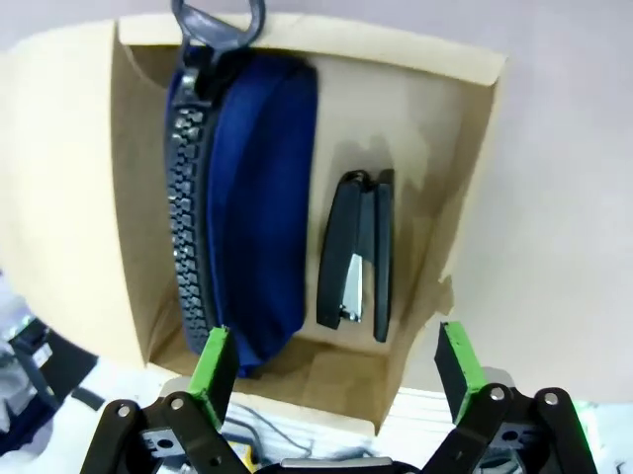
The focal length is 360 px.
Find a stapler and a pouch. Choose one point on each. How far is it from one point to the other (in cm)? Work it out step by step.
Stapler: at (357, 259), depth ~ 24.6 cm
Pouch: at (253, 197), depth ~ 19.5 cm
Difference across the image ~ 7.2 cm
Depth difference = 24.6 - 19.5 = 5.1 cm
Distance = sqrt(difference across the image**2 + depth difference**2) = sqrt(7.2**2 + 5.1**2) = 8.8 cm
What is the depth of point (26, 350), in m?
1.364
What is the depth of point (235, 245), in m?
0.194
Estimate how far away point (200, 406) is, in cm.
9.8
